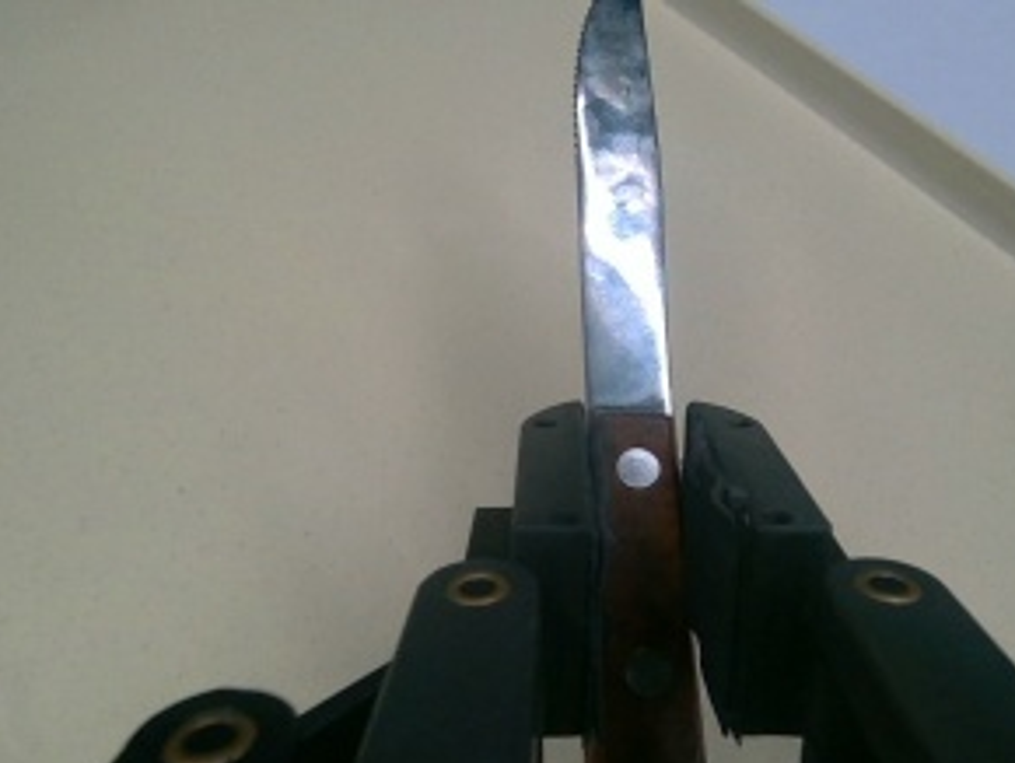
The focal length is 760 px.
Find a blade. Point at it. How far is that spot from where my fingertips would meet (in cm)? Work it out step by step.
Where the fingertips would meet: at (629, 464), depth ~ 11.2 cm
Blade: at (624, 320), depth ~ 10.0 cm
Ahead = object depth - fingertip depth = 10.0 - 11.2 = -1.2 cm
Right of the fingertips ~ -0.1 cm
Down from the fingertips ~ -2.0 cm
Total distance = sqrt(ahead**2 + right**2 + down**2) = sqrt((-1.2)**2 + (-0.1)**2 + (-2.0)**2) = 2.3 cm
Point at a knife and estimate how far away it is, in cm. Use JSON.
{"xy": [645, 747], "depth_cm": 7.9}
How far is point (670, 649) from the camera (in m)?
0.083
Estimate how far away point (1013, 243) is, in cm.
20.0
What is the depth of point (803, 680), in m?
0.076
